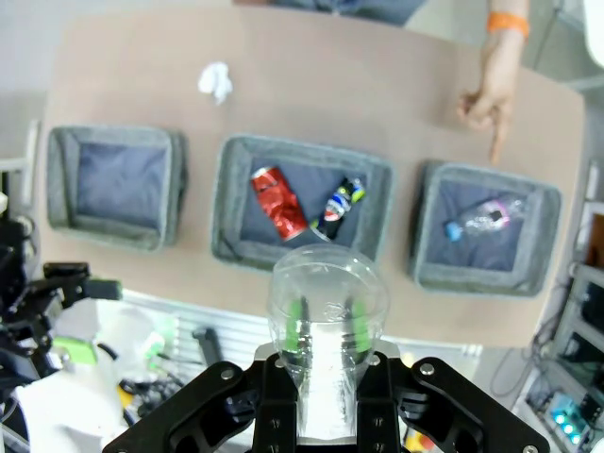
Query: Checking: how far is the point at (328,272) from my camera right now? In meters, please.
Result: About 0.133 m.
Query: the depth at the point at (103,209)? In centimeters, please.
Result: About 64.1 cm.
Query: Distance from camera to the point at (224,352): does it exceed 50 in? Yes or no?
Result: No.
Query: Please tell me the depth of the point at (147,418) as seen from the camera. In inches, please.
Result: About 3.5 in.
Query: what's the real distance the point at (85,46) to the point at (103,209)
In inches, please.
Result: About 14.7 in.
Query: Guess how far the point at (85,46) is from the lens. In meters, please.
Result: About 0.575 m.
